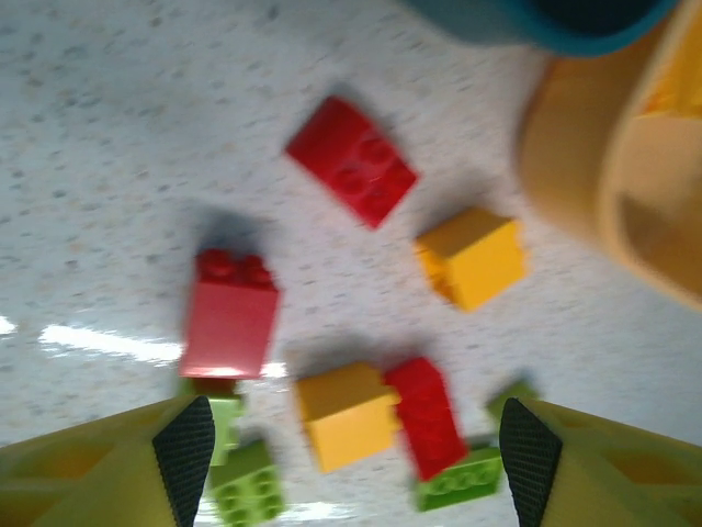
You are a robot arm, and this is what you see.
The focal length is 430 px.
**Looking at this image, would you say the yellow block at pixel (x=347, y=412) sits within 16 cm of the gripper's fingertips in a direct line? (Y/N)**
Y.

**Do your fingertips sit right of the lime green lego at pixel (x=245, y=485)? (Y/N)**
Y.

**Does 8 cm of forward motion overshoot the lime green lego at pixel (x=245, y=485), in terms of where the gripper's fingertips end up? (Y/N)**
Y.

